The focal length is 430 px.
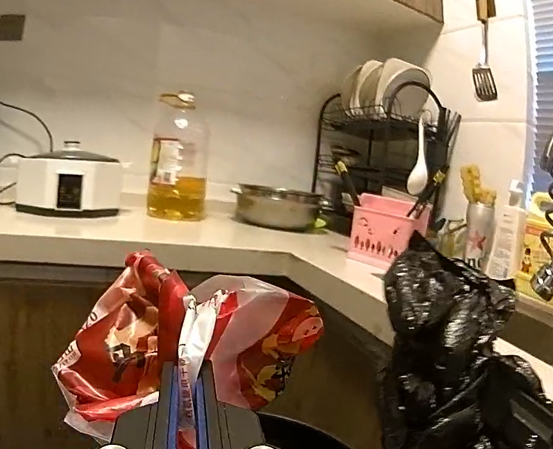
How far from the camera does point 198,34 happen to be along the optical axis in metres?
1.24

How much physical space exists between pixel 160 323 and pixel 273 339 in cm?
3.9

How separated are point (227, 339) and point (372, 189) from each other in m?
1.10

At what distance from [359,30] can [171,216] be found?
38.72 inches

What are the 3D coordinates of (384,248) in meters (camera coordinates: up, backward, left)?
(-0.044, -0.823, -0.216)

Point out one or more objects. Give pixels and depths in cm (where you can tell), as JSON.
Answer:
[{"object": "oil bottle", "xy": [177, 159], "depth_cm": 105.0}, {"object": "black bag", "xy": [442, 343]}, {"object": "L-shaped counter", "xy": [81, 232], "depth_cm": 72.2}, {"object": "crumpled red-and-white plastic bag", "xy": [122, 356], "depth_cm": 13.6}]

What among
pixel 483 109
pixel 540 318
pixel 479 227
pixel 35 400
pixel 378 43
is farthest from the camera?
pixel 378 43

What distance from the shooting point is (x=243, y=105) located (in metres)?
1.34

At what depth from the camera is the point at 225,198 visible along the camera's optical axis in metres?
1.34

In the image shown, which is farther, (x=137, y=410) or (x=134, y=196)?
(x=134, y=196)

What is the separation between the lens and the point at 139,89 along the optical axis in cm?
119.3

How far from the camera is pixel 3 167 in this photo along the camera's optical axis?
39.01 inches

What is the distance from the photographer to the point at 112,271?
71.1cm

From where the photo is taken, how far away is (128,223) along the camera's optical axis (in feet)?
2.88

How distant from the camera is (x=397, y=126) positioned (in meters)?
1.14

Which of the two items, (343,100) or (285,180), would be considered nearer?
(343,100)

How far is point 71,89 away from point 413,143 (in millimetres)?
1034

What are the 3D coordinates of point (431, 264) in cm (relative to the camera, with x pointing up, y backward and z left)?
(-1.5, -16.9, -6.6)
